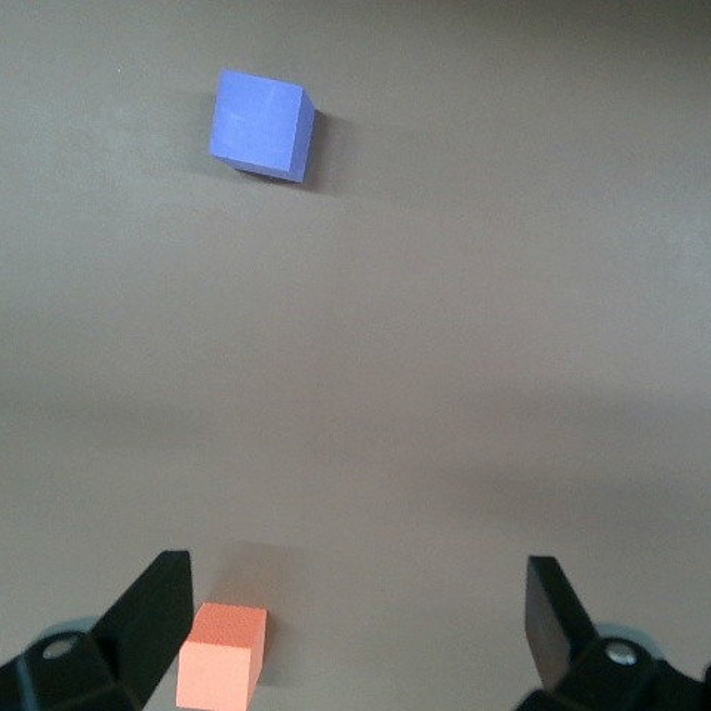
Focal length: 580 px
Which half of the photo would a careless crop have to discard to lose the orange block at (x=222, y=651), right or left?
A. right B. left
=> B
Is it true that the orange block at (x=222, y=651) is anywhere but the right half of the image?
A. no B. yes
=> B
